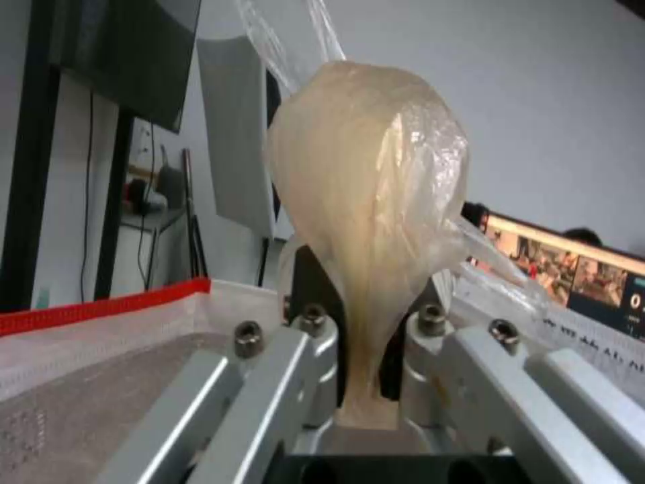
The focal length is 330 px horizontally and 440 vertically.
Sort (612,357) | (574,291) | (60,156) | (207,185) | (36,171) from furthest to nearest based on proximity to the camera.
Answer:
(207,185) > (574,291) > (60,156) > (36,171) > (612,357)

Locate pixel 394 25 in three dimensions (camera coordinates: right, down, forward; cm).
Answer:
(57.6, -133.9, 269.5)

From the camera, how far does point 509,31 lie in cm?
283.9

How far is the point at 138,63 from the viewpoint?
857mm

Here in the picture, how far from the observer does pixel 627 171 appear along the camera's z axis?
125.50 inches

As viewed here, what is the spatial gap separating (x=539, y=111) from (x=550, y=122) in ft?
0.485

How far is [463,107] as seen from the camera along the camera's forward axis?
287.9 centimetres

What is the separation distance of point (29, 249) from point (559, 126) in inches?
147.65

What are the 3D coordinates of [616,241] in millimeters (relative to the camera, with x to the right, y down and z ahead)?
(2879, -3, 3209)

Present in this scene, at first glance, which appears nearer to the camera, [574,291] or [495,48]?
[574,291]

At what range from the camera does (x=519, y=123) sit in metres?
2.972

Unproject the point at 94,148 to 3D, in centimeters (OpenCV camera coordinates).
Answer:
(-74.3, -22.6, 105.1)

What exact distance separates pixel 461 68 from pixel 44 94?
2947 millimetres

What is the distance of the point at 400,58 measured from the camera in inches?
106.79

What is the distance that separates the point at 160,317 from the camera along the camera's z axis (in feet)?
0.632

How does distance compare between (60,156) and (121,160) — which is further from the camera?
(121,160)

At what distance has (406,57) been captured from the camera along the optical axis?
9.000ft

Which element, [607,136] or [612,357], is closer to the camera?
[612,357]

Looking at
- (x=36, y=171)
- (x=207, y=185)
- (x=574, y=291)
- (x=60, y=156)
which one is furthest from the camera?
(x=207, y=185)

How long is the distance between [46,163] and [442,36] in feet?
9.448

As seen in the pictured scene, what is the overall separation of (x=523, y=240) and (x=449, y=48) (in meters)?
2.070

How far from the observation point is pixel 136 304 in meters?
0.180

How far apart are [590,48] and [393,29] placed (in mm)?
1876
